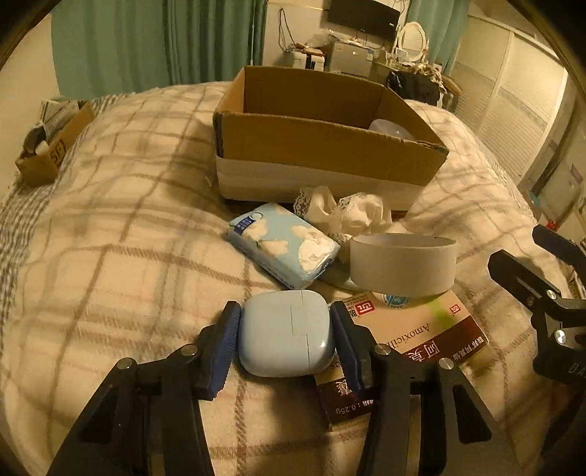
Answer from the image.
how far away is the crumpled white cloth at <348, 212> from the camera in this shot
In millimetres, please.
~165 millimetres.
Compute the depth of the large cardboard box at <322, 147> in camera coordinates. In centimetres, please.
~15.9 centimetres.
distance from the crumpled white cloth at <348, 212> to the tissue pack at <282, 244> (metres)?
~0.057 metres.
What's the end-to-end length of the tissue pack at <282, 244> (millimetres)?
~72 millimetres.
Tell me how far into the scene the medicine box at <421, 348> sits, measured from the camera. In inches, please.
~3.8 inches.
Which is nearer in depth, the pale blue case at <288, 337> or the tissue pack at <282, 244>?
The pale blue case.
